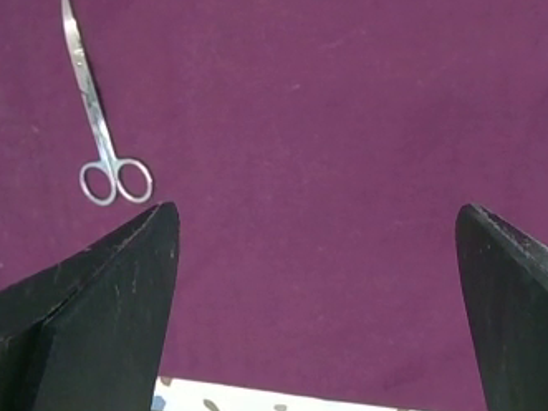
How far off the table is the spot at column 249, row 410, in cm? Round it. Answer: 0 centimeters.
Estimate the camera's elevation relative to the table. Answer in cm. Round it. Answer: 31 centimeters.
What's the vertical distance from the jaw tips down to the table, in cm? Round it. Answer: 18 centimeters.
